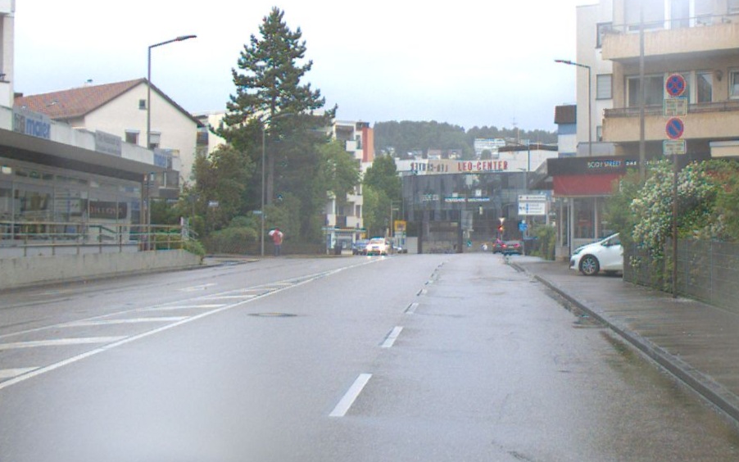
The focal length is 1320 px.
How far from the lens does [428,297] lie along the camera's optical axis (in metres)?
26.8

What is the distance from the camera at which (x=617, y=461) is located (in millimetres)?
8301

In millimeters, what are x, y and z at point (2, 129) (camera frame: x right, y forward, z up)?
(-9176, 33926, 2453)

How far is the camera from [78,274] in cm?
3862

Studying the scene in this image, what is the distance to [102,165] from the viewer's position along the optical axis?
155ft

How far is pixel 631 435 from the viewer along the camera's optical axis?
374 inches

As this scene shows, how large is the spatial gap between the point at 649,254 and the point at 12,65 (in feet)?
67.1

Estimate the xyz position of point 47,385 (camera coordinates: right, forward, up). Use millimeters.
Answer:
(-2810, 11883, -1294)

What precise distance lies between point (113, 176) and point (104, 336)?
3308 cm

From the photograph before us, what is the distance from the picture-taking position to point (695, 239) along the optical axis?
2472cm

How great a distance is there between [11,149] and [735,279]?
77.6ft

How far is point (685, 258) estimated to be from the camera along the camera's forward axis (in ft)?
84.2

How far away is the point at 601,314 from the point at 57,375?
1105 centimetres

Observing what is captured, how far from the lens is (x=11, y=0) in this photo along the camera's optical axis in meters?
39.7

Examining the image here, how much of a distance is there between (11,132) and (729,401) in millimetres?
26823

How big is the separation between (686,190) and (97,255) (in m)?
19.9

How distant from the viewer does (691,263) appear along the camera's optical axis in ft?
82.0

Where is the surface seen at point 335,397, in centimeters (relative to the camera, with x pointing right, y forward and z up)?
(-28, 1138, -135)
